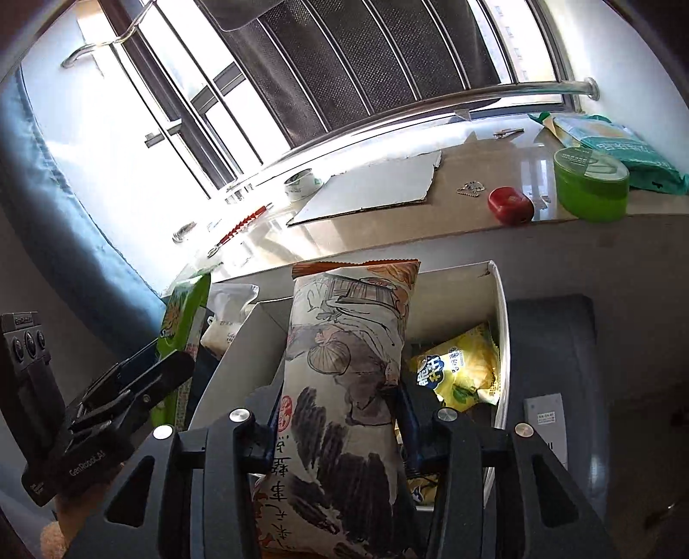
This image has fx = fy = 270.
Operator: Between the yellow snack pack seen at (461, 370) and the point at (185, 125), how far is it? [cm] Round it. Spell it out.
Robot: one hundred ten centimetres
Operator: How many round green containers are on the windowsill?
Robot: There is one round green container on the windowsill.
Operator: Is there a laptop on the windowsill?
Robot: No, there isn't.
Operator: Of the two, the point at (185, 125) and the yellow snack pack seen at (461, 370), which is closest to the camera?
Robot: the yellow snack pack seen at (461, 370)
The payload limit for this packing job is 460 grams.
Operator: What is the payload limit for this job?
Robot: The payload limit is 460 grams.
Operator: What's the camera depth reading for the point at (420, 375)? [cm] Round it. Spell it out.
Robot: twenty-six centimetres
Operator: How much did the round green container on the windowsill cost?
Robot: I can't tell the price of the green container from a photo.
